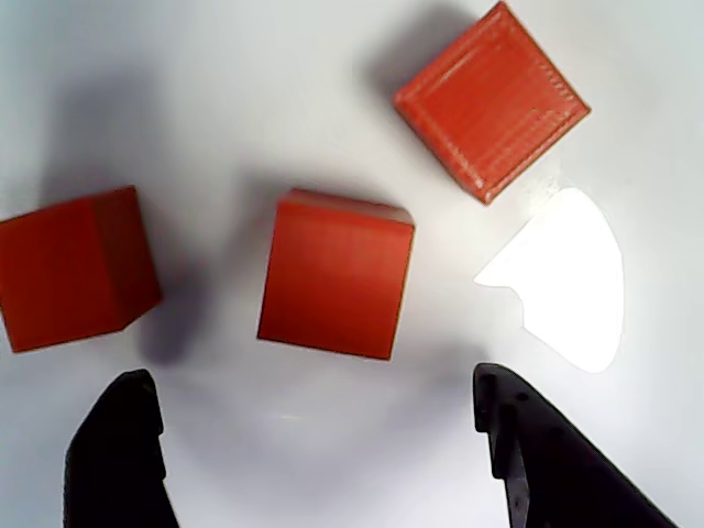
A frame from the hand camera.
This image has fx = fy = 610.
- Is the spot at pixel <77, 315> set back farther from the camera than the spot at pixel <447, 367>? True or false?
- false
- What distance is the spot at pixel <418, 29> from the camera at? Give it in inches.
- roughly 3.9 in
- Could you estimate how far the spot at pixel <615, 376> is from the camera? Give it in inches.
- roughly 4.3 in
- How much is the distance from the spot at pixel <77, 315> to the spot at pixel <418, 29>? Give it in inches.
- roughly 2.9 in
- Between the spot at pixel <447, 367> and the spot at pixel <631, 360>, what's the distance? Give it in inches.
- roughly 1.5 in
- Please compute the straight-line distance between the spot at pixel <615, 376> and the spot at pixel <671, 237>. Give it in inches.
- roughly 1.2 in
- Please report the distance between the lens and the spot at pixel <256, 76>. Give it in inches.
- roughly 3.9 in
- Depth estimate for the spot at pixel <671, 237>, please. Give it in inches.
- roughly 4.2 in
